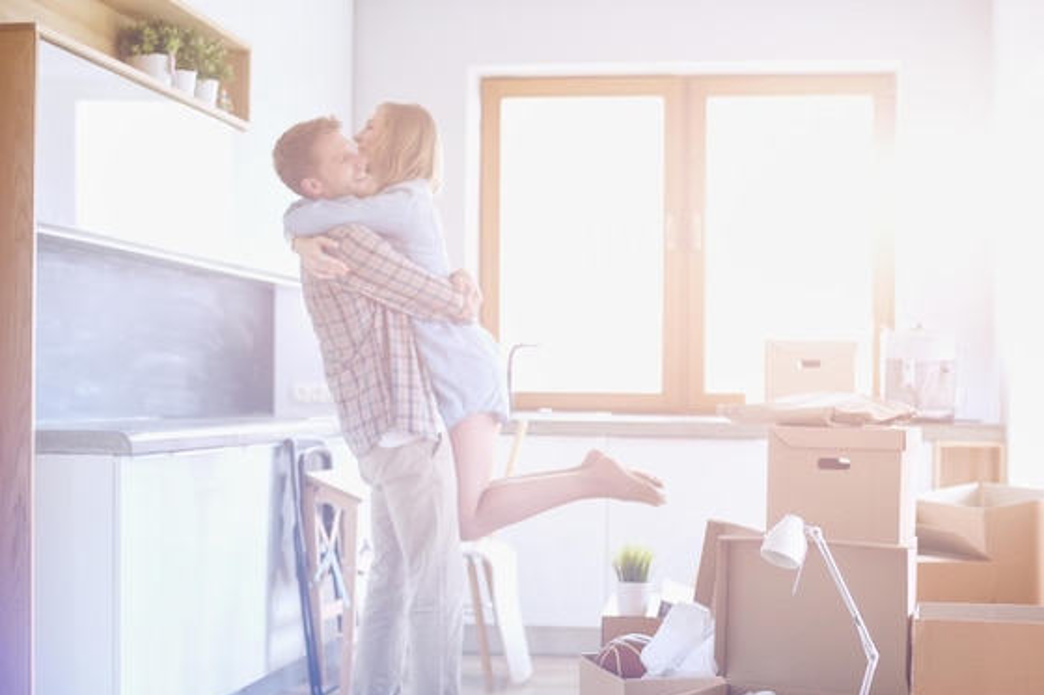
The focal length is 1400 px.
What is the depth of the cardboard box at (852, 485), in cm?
270.9
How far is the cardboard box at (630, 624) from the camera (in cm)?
279.7
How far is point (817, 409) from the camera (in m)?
2.75
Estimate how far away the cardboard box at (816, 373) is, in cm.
427.7
